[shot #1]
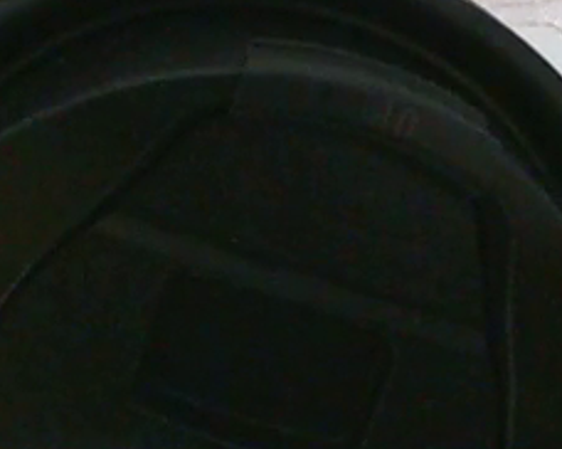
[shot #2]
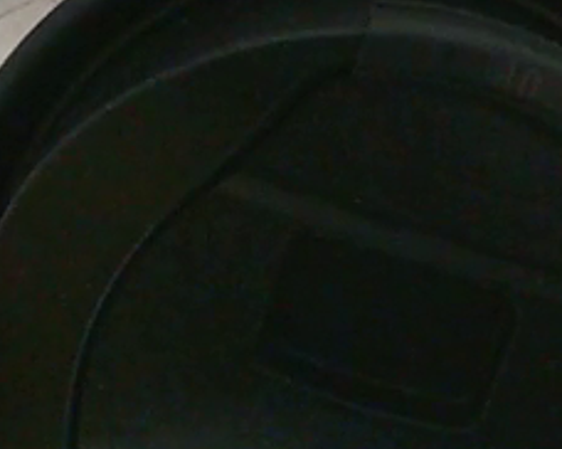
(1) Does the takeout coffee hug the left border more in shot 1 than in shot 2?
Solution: yes
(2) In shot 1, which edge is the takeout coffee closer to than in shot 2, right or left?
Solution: left
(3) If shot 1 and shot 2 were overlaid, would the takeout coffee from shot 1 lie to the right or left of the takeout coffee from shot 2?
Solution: left
